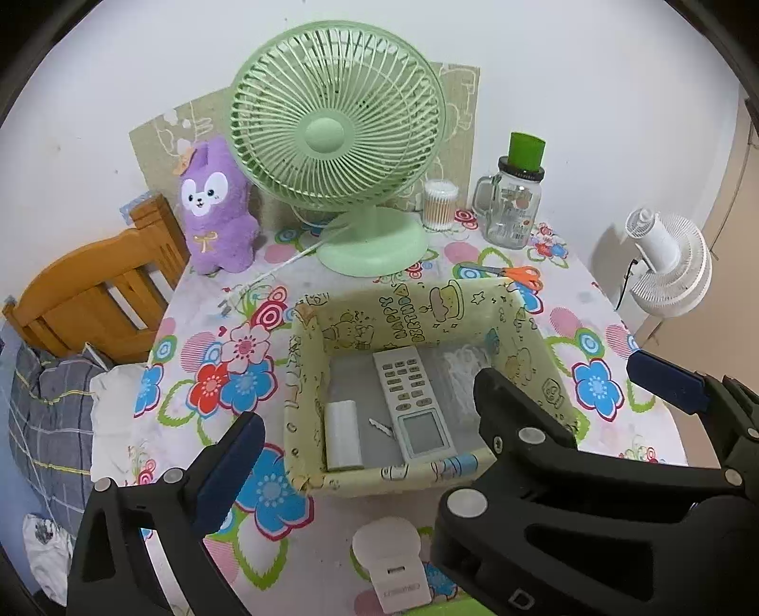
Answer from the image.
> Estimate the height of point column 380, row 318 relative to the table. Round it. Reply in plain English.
Measured up from the table, point column 380, row 318 is at 3 inches.
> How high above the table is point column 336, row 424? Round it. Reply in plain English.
Point column 336, row 424 is 2 inches above the table.
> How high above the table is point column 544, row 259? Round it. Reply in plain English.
Point column 544, row 259 is 0 inches above the table.
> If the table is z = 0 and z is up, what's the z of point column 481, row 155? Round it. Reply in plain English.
Relative to the table, the height of point column 481, row 155 is 4 inches.
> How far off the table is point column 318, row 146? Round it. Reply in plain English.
Point column 318, row 146 is 8 inches above the table.
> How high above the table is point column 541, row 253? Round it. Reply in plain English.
Point column 541, row 253 is 0 inches above the table.
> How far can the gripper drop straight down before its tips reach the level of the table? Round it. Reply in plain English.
The fingertips are 6 inches off the table.
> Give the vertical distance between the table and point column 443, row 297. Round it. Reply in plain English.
Point column 443, row 297 is 3 inches above the table.
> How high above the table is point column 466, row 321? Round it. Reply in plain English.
Relative to the table, the height of point column 466, row 321 is 2 inches.
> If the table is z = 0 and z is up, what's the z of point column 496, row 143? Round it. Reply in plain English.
Point column 496, row 143 is 5 inches above the table.
